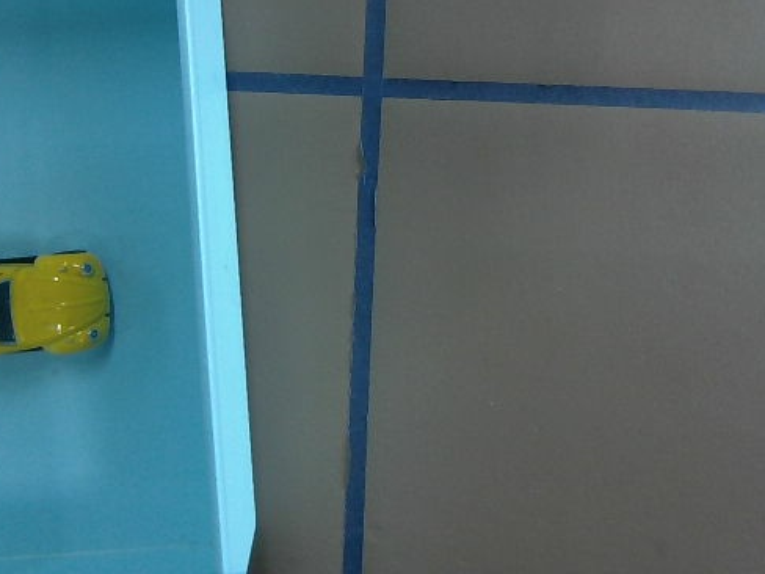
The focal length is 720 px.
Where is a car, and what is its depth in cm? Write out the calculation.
Pixel: (3, 306)
Endpoints: (1, 259), (8, 351)
Size in the image = √((8 - 1)² + (351 - 259)²) = 92 px
Real size ≈ 4.5 cm
Distance from the camera = focal length × real size / size in the image = 720 × 4.5 / 92 = 35.2 cm
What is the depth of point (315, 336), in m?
0.376
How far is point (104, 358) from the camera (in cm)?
37.1
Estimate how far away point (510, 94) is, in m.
0.377
